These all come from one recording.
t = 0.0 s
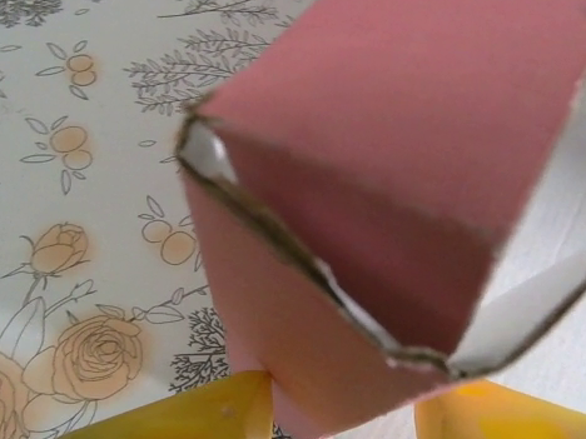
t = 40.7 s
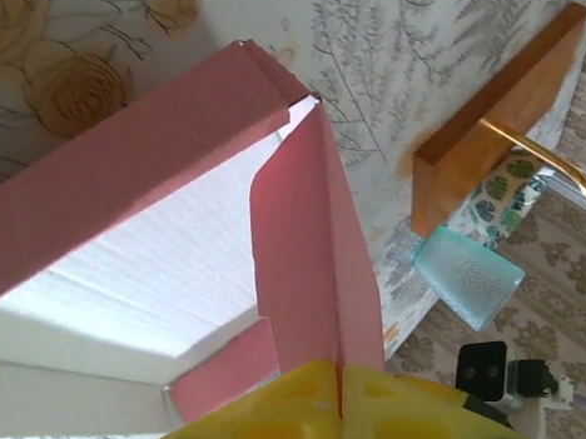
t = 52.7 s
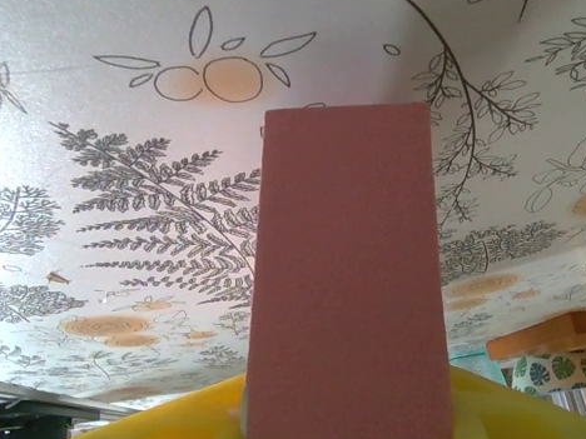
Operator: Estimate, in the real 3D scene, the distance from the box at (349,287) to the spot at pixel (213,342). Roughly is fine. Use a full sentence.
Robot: Going straight from the box at (349,287) to the spot at pixel (213,342) covers 262 mm.
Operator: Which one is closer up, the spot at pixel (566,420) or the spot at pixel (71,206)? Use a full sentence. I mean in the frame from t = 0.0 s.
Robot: The spot at pixel (566,420) and the spot at pixel (71,206) differ in depth, and the closer of them is the spot at pixel (566,420).
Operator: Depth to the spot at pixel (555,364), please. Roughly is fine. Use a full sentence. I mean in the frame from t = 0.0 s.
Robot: Relative to the camera, the spot at pixel (555,364) sits at a depth of 172 mm.
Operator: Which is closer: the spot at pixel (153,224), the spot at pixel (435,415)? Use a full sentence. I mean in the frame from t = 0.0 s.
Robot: For the spot at pixel (153,224) versus the spot at pixel (435,415), closer to the camera is the spot at pixel (435,415).
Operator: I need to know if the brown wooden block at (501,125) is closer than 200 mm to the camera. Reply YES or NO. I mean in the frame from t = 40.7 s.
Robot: NO
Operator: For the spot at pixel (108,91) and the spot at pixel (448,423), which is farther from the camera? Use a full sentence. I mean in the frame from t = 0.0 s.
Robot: Checking the spot at pixel (108,91) against the spot at pixel (448,423), the farther from the camera turns out to be the spot at pixel (108,91).
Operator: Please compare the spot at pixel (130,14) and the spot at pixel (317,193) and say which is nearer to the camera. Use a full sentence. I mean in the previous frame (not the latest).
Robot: Looking at the spot at pixel (130,14) and the spot at pixel (317,193), the camera sits closer to the spot at pixel (317,193).
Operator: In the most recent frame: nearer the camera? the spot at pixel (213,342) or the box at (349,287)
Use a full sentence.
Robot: In the depth comparison of the spot at pixel (213,342) and the box at (349,287), the closer one is the box at (349,287).
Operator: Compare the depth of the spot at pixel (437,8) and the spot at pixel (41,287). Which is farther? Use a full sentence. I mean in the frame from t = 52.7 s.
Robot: Of the pair the spot at pixel (437,8) and the spot at pixel (41,287), the one farther out is the spot at pixel (41,287).
